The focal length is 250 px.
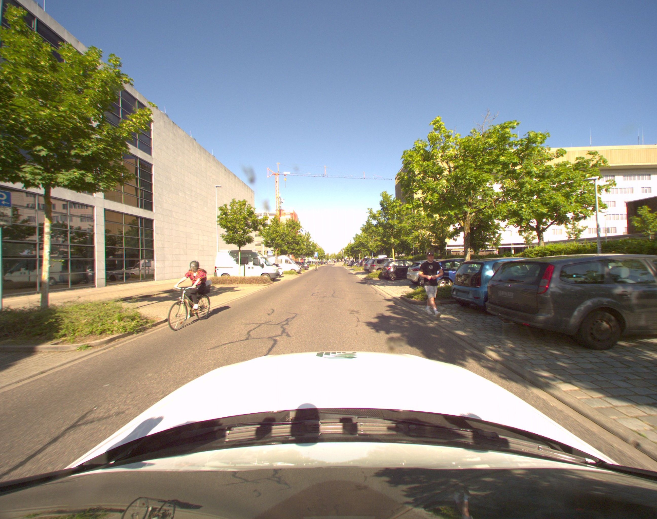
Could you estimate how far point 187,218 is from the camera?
86.7ft

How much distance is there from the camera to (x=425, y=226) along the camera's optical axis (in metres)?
33.6

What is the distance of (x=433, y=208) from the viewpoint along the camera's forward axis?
31.3 ft

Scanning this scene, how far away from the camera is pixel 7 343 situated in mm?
4736

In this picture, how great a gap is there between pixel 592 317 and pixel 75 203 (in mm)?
23047

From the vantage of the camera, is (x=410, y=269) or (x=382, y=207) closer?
(x=410, y=269)

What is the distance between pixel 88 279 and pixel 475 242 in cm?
3897

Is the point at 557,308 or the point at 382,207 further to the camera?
the point at 382,207

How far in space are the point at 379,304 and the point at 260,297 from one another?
5.49 m

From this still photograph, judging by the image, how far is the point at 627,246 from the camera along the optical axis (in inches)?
422

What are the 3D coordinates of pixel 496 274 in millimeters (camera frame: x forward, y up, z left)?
(5149, -338, -3425)

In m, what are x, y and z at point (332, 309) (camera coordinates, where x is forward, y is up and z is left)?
(7.83, -1.60, 0.01)

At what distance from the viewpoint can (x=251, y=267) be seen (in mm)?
19572

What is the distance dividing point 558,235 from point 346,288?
3317 inches

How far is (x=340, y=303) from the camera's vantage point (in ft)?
28.8

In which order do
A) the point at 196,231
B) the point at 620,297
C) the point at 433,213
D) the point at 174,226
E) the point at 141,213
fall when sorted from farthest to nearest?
the point at 196,231
the point at 174,226
the point at 141,213
the point at 433,213
the point at 620,297

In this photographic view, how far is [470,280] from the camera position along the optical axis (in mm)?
6823

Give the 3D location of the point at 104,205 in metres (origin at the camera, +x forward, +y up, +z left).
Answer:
(16.84, 3.53, 15.67)

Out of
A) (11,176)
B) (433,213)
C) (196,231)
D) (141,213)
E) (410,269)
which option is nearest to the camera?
(11,176)

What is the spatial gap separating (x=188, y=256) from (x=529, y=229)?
3074cm

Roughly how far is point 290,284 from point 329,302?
812 centimetres

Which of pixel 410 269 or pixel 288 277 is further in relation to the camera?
pixel 288 277

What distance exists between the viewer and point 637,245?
10.1 meters
